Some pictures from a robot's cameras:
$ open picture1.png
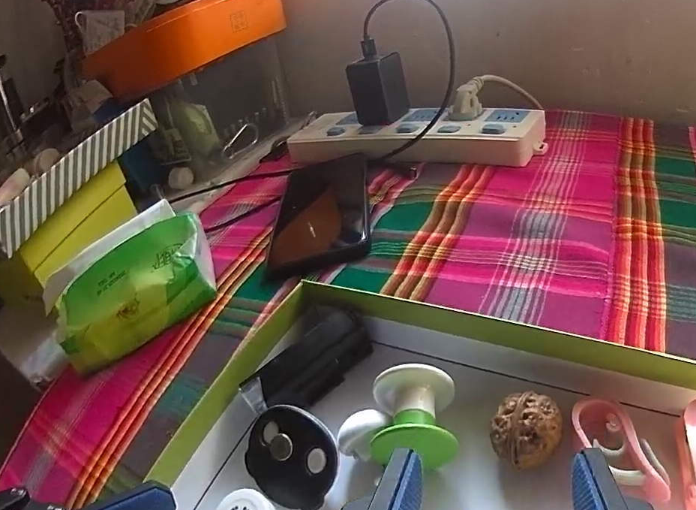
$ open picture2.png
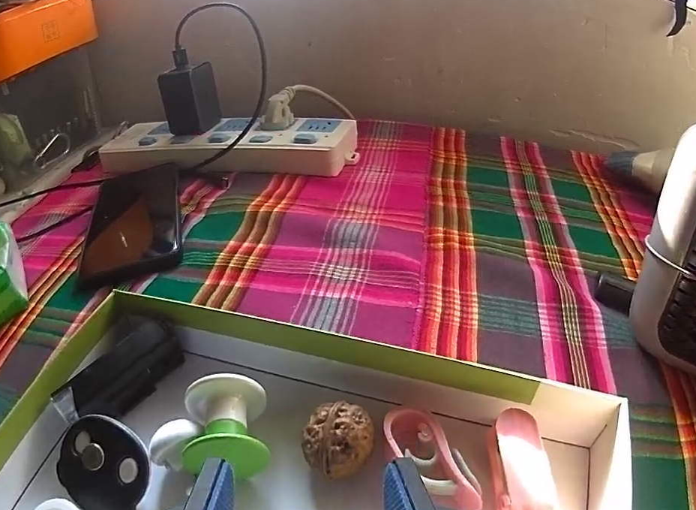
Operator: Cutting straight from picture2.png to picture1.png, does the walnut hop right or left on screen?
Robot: Right.
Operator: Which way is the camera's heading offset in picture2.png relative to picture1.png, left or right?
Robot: Right.
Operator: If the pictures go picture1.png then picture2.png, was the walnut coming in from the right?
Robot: Yes.
